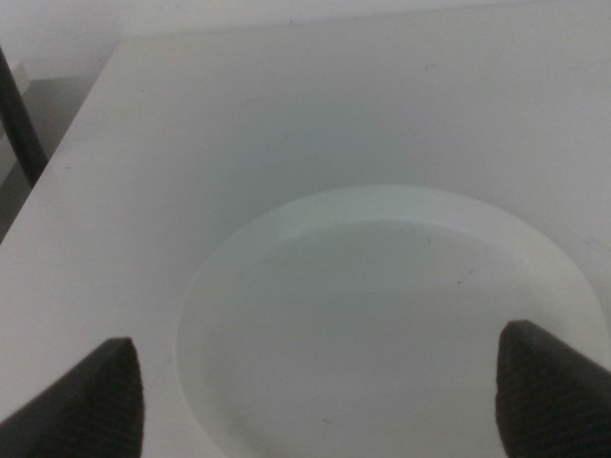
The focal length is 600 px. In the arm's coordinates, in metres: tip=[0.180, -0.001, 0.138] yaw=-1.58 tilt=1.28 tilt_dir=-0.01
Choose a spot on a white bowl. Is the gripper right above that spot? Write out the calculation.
White bowl: at (396, 312)
Where the gripper would land: below the picture
Offset right in the picture ≈ 0.036 m
Offset up in the picture ≈ 0.123 m
Picture right, in the arm's axes = (cos(yaw), sin(yaw)) = (cos(-1.58), sin(-1.58)) = (-0.009, -1.000)
Picture up, in the arm's axes = (-sin(yaw), cos(yaw)) = (1.000, -0.009)
Move = offset right × picture right + offset up × picture up = 0.036 × (-0.009, -1.000) + 0.123 × (1.000, -0.009) = (0.123, -0.037) m
New position = tip + move = (0.180, -0.001) + (0.123, -0.037) = (0.303, -0.038) m
Length of the move = √(0.123² + (-0.037)²) = 0.128 m
Lined up (within 0.02 m)? 0.128 ≥ 0.02, so no
